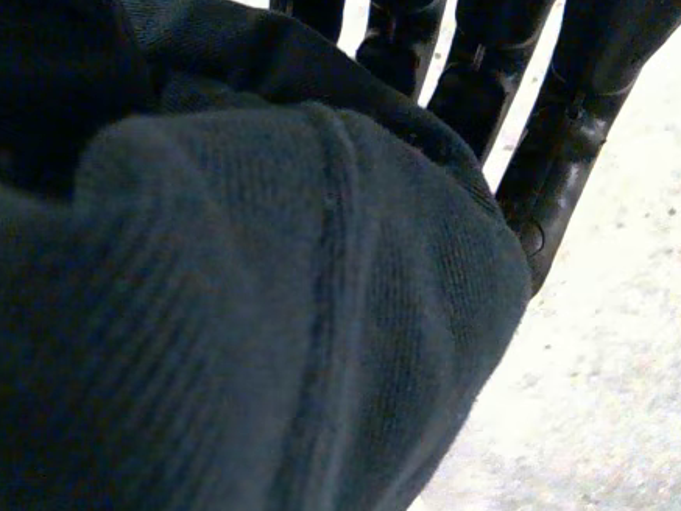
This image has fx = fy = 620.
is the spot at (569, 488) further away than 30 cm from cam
yes
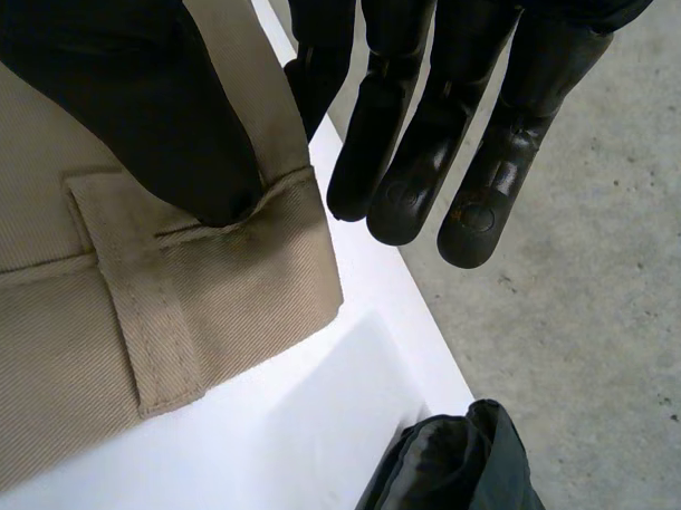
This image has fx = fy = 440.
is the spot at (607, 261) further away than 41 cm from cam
yes
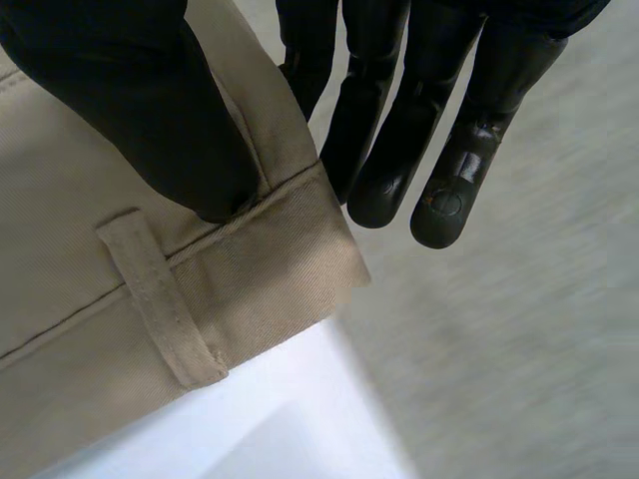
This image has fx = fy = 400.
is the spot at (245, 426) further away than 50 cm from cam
no
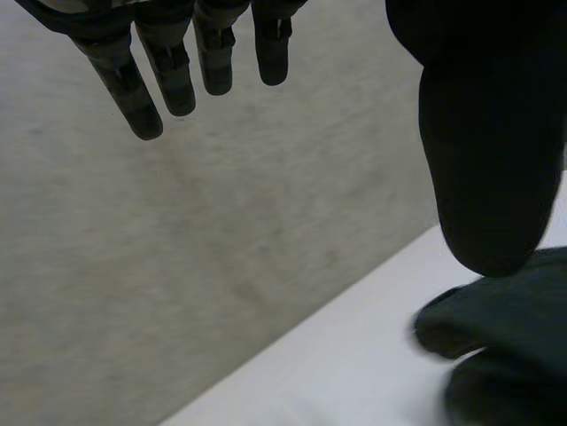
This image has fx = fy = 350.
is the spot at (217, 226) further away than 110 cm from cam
no
